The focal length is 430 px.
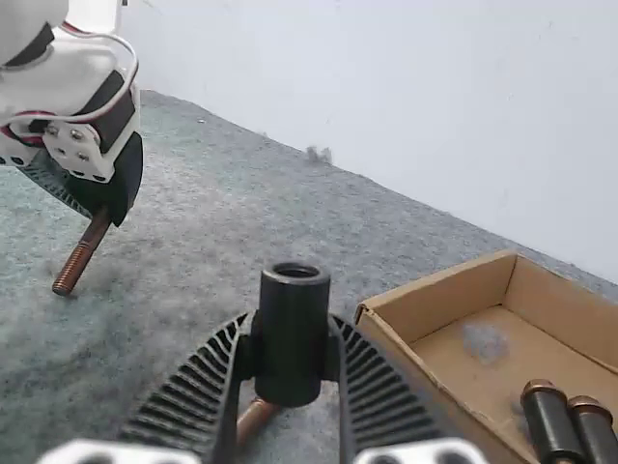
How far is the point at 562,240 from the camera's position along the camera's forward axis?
1.287 ft

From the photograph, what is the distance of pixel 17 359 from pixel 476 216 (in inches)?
15.18

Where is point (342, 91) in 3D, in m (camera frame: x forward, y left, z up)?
(0.499, -0.027, 0.162)

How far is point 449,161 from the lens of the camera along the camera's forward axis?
0.440 metres

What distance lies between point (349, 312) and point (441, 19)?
1.019ft

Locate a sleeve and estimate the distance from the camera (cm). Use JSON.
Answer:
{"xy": [293, 289], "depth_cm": 10.9}

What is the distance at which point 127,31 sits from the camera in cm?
72.0

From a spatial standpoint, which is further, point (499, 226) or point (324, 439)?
point (499, 226)

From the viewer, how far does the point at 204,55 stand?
2.049 feet

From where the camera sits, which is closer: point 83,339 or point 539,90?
point 83,339

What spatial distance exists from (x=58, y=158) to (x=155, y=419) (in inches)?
6.27

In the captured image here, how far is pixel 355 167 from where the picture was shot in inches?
20.03

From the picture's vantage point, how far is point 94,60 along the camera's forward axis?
18.3 cm

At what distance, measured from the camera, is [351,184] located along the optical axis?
0.476 metres

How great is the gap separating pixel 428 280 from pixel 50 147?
0.190 meters

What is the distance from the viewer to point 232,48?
1.929ft

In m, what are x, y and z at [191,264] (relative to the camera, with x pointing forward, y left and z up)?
(0.280, 0.082, -0.020)

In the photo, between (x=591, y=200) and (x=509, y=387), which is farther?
(x=591, y=200)
